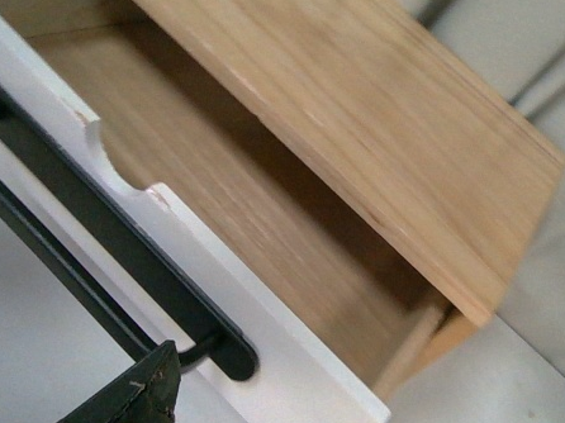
the drawer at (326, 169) forward separation from the gripper tips along the tool axis: 177 mm
required lateral move for the drawer: left
